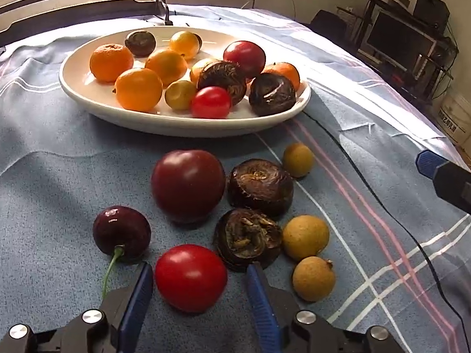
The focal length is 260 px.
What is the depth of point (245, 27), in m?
0.48
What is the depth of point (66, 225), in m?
0.14
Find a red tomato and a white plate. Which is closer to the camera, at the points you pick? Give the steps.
Red tomato: at (191, 275), depth ~ 10.1 cm
White plate: at (76, 62), depth ~ 21.5 cm
Compare the depths: 10.1 < 21.5
Answer: red tomato
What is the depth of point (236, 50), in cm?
19.4
